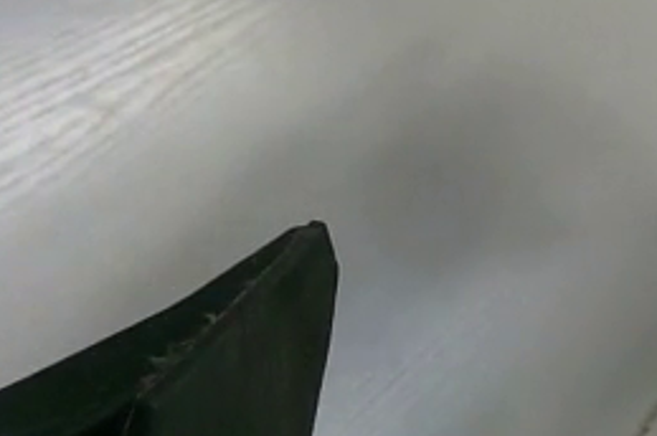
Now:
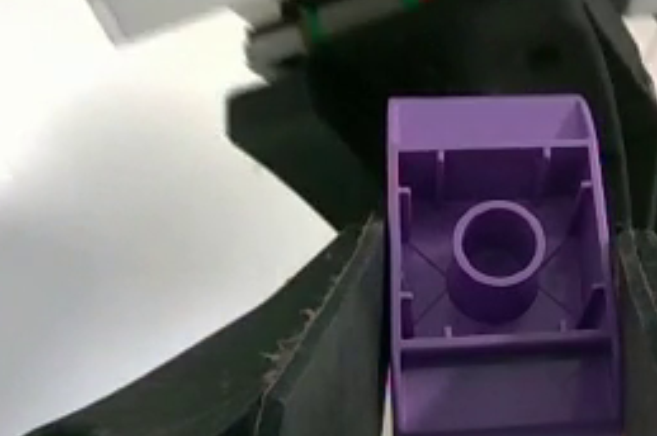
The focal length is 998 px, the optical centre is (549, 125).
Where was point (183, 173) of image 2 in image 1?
[484, 116]
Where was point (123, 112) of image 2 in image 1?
[443, 56]
